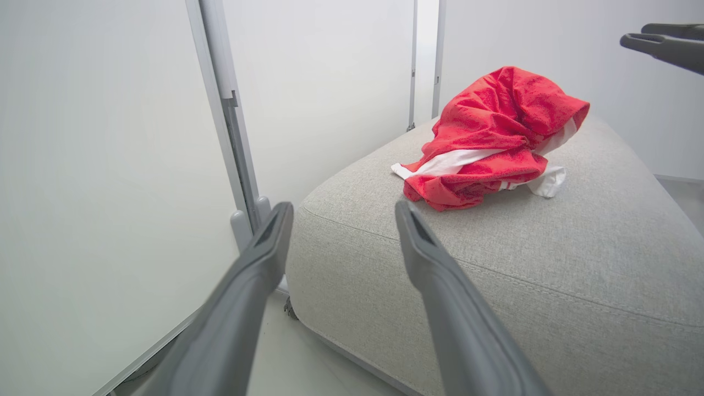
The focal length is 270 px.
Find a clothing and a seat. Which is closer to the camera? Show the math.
Clothing: pixel (490, 137), depth ≈ 30.9 cm
Seat: pixel (577, 264), depth ≈ 25.6 cm
Compare the depths: 25.6 < 30.9
Closer to the camera: seat
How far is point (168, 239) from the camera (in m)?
0.493
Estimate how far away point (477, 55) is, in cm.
122.6
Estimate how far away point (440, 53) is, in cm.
134.3
